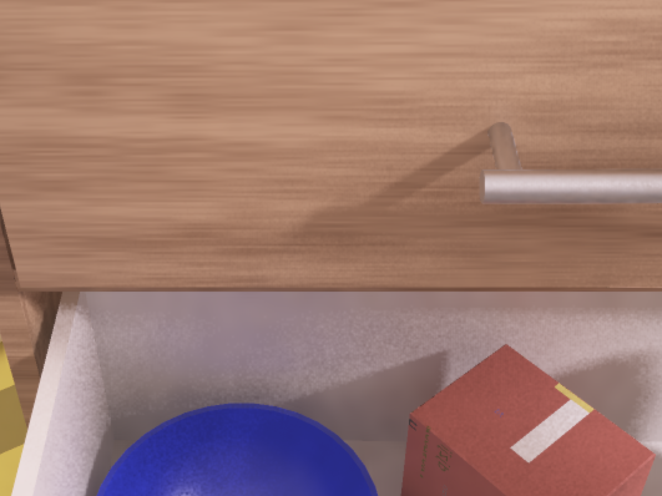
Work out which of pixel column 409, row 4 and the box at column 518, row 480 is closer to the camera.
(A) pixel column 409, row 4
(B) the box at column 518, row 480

A

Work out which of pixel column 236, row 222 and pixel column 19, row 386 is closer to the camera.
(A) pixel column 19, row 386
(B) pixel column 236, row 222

B

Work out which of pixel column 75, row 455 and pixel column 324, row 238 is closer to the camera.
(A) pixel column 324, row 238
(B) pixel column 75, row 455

A

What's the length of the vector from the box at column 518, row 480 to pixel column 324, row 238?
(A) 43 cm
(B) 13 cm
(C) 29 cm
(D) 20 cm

B

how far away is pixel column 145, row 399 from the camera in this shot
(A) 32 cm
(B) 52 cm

B

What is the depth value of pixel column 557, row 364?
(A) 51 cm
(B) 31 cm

A

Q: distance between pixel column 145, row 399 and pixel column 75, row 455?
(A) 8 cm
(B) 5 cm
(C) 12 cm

A

